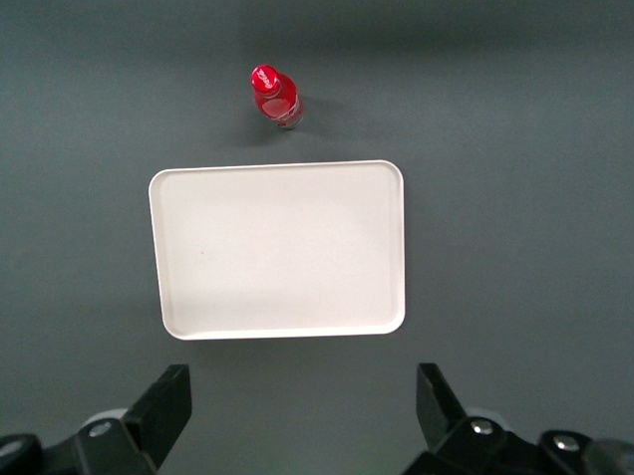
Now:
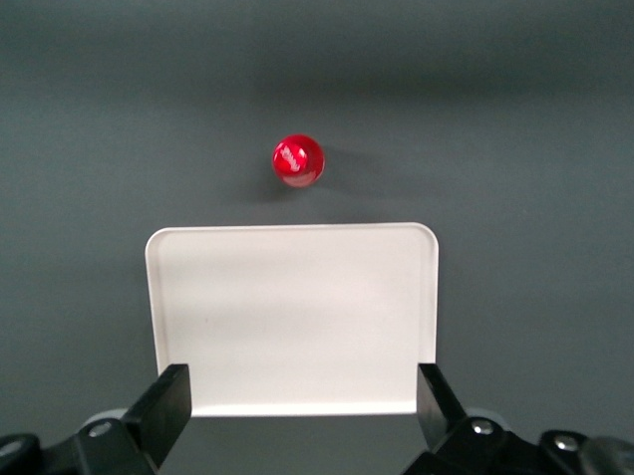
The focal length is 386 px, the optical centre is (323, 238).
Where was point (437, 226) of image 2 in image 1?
[401, 163]
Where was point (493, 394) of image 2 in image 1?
[459, 316]
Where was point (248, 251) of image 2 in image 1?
[238, 190]
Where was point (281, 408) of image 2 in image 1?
[270, 333]
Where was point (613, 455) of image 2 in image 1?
on the gripper
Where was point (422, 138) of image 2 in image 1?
[386, 87]
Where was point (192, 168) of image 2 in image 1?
[189, 117]
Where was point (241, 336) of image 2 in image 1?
[234, 266]
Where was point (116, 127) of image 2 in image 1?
[122, 83]
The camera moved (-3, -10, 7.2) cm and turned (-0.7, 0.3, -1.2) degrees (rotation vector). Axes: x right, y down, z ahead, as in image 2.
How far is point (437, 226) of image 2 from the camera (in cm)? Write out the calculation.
In image 1: (401, 163)
Lens distortion: small
Corrected for the turn = (401, 163) rotated by (0.7, -0.3, 1.2) degrees = (401, 160)
Disparity in y = 160 − 226 = -66 px
Pixels from centre = 160 − 238 = -78 px
Depth = (focal length × move down − pixels from centre × move ahead) / disparity = (386 × (-10) − (-78) × 7.2) / (-66) = (-3860 − (-561.6)) / (-66) = -3298.4 / (-66) = 50.0 cm
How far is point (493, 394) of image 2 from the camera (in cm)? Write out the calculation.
In image 1: (459, 316)
Lens distortion: small
Corrected for the turn = (459, 316) rotated by (0.7, -0.3, 1.2) degrees = (455, 314)
Disparity in y = 314 − 394 = -80 px
Pixels from centre = 314 − 238 = 76 px
Depth = (focal length × move down − pixels from centre × move ahead) / disparity = (386 × (-10) − 76 × 7.2) / (-80) = (-3860 − 547.2) / (-80) = -4407.2 / (-80) = 55.1 cm
